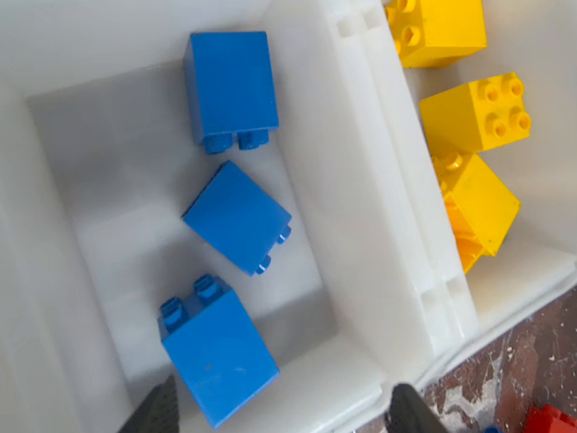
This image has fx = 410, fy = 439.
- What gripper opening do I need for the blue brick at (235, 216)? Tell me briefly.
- The blue brick at (235, 216) is roughly 39mm across.
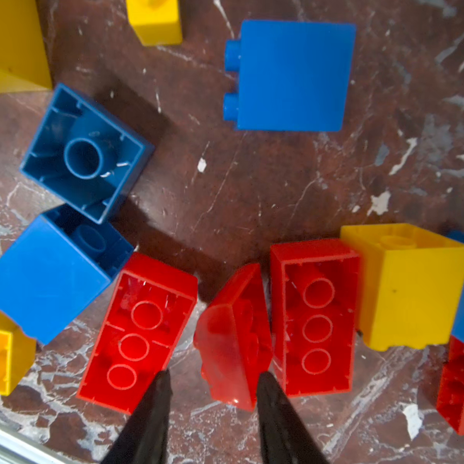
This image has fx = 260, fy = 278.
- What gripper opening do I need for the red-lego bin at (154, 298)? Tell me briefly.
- The red-lego bin at (154, 298) is roughly 31mm across.
